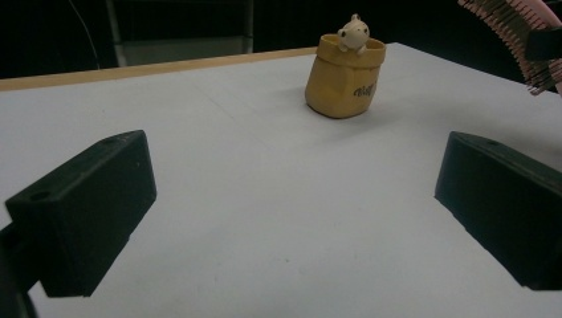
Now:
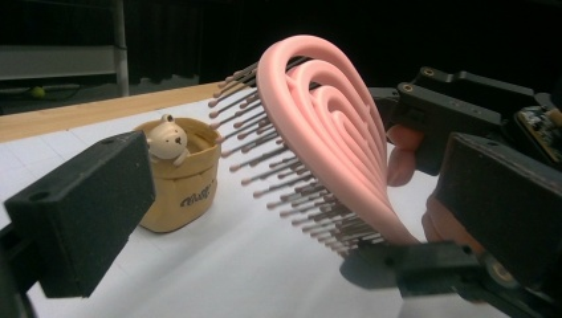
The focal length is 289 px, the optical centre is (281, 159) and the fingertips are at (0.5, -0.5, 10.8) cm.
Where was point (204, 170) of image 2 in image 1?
[373, 67]
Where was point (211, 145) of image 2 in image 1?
[381, 46]
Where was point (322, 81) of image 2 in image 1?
out of view
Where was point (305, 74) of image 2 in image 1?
out of view
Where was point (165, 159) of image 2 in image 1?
[351, 48]
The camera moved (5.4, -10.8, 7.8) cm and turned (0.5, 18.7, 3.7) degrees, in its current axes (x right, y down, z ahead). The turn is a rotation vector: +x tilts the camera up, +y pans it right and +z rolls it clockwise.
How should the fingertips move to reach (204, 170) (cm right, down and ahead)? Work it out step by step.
Match in image 1: (373, 67)
Lens distortion: small
With the camera's turn undone = (373, 67) rotated by (-0.5, -18.7, -3.7) degrees = (270, 71)
Disparity in y = 71 - 170 = -99 px
Pixels from centre = 71 - 159 = -88 px
Depth = (focal length × move down - pixels from centre × move ahead) / disparity = (289 × (-10.8) - (-88) × 7.8) / (-99) = (-3121.2 - (-686.4)) / (-99) = -2434.8 / (-99) = 24.6 cm
Right of the camera = (x - centre x) × depth / focal length = (204 - 281) × 24.6 / 289 = -6.6 cm
Down from the camera = (y - centre y) × depth / focal length = (170 - 159) × 24.6 / 289 = 0.9 cm
From the fingertips = (right, down, depth) - fingertips = (-6.6, 0.9, 24.6) - (0.5, -0.5, 10.8) = (-7.1, 1.4, 13.8) cm
Between the fingers? no
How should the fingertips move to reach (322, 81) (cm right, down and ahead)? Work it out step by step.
Match in image 1: out of view, so can't triangulate
Depth by eye ≈ 10.3 cm
Right of the camera = (x - centre x) × depth / focal length = (322 - 281) × 10.3 / 289 = 1.5 cm
Down from the camera = (y - centre y) × depth / focal length = (81 - 159) × 10.3 / 289 = -2.8 cm
From the fingertips = (right, down, depth) - fingertips = (1.5, -2.8, 10.3) - (0.5, -0.5, 10.8) = (1.0, -2.3, -0.5) cm
Between the fingers? no
